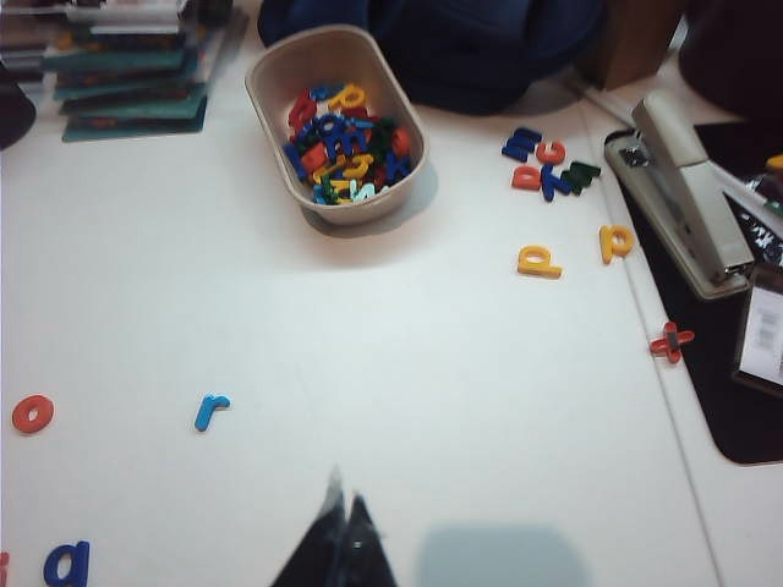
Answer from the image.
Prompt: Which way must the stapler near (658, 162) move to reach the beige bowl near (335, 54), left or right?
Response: Left.

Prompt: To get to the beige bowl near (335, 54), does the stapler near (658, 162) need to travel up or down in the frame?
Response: Up.

